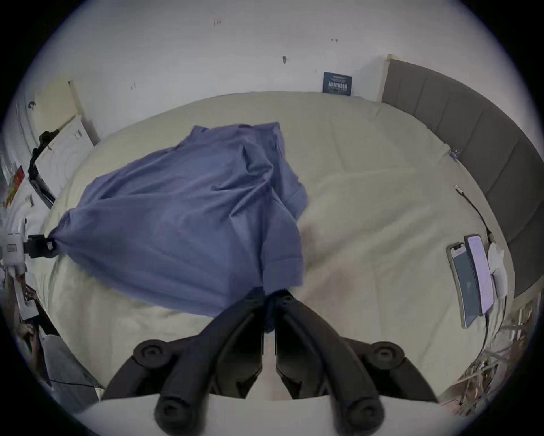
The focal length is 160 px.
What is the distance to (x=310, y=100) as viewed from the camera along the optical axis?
0.525 m

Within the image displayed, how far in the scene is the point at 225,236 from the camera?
0.179 meters

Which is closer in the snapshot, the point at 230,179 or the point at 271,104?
the point at 230,179

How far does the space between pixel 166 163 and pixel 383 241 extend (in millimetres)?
383

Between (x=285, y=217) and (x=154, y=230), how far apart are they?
17.9cm

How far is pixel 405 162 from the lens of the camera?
9.93 inches

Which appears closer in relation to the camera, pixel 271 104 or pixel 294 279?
pixel 294 279

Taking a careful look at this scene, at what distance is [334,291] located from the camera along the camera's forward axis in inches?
5.74

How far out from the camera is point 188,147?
0.903ft

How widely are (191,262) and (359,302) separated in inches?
7.34

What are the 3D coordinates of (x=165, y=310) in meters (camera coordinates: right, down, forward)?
(-0.120, 0.104, 0.135)

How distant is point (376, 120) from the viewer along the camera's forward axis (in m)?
0.380

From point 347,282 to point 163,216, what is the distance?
246 mm

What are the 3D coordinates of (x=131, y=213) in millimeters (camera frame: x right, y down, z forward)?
(-232, -8, 200)

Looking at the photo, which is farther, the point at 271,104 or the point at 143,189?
the point at 271,104

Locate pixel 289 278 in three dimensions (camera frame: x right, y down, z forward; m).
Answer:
(0.018, 0.061, 0.155)

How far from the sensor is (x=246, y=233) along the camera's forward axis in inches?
6.88

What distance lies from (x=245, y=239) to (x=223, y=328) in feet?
0.375

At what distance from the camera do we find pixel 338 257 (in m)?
0.165

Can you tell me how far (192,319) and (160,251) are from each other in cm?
9.2

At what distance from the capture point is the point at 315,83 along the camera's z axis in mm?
684

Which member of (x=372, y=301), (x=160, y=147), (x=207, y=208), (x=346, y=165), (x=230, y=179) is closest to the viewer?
(x=372, y=301)

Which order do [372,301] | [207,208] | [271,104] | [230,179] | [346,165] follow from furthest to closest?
[271,104]
[346,165]
[230,179]
[207,208]
[372,301]
